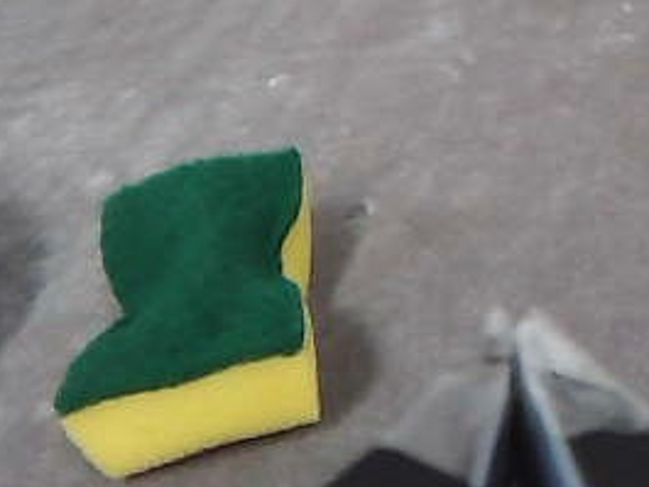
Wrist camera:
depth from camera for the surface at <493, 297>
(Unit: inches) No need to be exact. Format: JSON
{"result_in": 13}
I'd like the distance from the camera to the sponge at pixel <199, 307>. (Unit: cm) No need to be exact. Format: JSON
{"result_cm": 32}
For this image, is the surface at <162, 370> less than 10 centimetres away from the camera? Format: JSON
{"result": false}
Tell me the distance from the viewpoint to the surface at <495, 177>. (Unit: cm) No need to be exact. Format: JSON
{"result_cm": 38}
